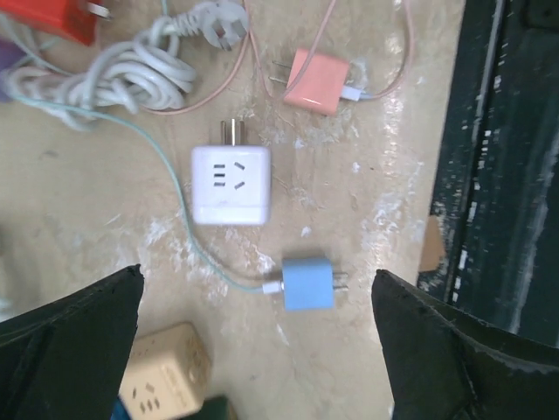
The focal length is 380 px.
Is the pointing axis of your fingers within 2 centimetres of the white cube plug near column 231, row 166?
no
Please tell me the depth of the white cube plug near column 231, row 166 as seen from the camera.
About 26.6 centimetres from the camera.
